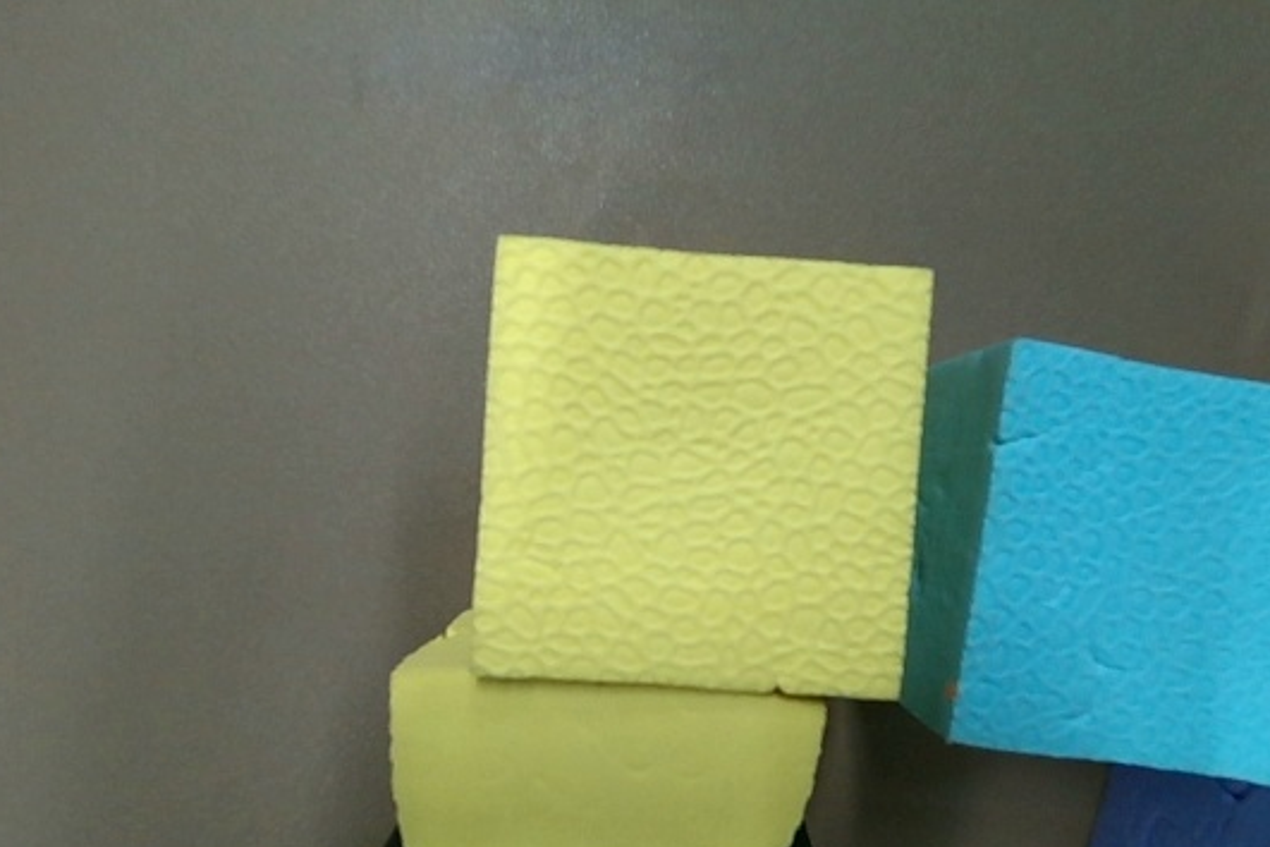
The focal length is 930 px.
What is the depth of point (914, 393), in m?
0.124
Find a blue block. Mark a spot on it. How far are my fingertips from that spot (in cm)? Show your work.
Where the fingertips would meet: at (602, 836), depth ≈ 16.4 cm
Blue block: at (1144, 553), depth ≈ 12.5 cm
Ahead = object depth - fingertip depth = 12.5 - 16.4 = -3.9 cm
Right of the fingertips ≈ 7.6 cm
Down from the fingertips ≈ -5.2 cm
Total distance = sqrt(ahead^2 + right^2 + down^2) = sqrt((-3.9)^2 + 7.6^2 + (-5.2)^2) = 10.0 cm
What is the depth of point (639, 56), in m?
0.184
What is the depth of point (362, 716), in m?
0.187
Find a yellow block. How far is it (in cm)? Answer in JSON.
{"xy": [591, 829], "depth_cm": 12.4}
